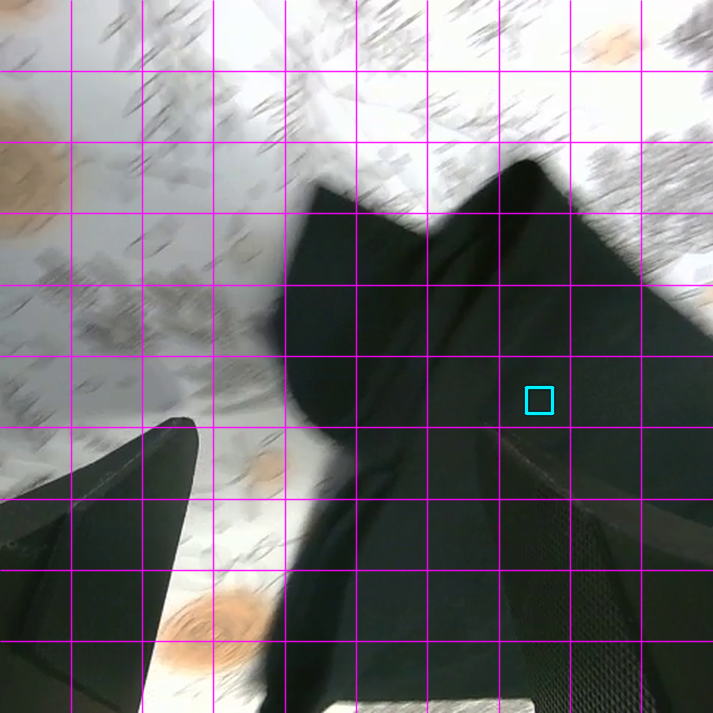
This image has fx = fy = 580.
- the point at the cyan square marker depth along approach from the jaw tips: 3.4 cm
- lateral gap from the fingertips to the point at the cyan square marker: right 7.0 cm
